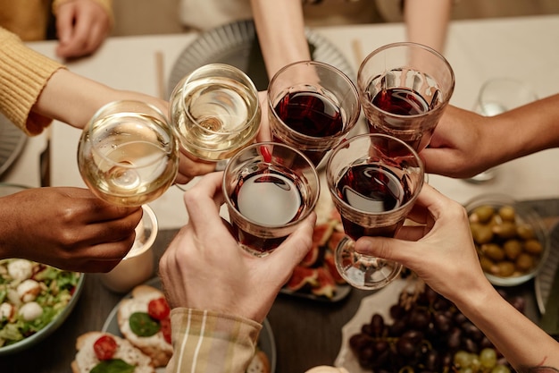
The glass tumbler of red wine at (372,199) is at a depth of 31.4 inches.
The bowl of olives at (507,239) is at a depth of 40.9 inches.
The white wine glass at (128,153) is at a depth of 31.5 inches.
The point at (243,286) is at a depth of 29.6 inches.
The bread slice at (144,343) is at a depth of 37.5 inches.
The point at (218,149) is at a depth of 32.8 inches.
